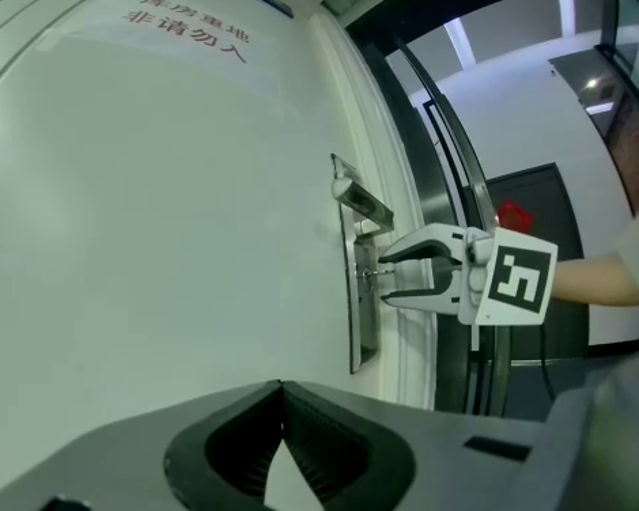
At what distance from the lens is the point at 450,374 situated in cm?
47.9

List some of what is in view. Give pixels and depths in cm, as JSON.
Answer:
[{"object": "plate", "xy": [358, 322], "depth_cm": 27.8}]

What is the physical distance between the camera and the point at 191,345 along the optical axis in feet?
0.41

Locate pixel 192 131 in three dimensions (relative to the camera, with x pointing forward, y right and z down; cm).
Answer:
(15.9, -11.6, -12.4)

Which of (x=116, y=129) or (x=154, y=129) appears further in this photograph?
(x=154, y=129)

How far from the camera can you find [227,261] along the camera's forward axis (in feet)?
0.53

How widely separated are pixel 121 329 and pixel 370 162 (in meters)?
0.45

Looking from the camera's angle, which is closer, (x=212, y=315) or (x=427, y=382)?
(x=212, y=315)

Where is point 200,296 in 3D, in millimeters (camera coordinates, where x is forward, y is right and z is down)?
(138, -91, 31)

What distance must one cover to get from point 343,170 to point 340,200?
0.542 ft

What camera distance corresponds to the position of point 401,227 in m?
0.38

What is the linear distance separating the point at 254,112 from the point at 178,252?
205 millimetres

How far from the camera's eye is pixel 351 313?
0.28 meters

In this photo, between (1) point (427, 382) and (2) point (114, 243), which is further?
(1) point (427, 382)

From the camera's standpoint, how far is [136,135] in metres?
0.12

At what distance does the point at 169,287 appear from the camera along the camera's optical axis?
0.400 feet

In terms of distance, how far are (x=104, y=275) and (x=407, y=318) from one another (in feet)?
1.30

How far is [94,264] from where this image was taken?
0.282 ft
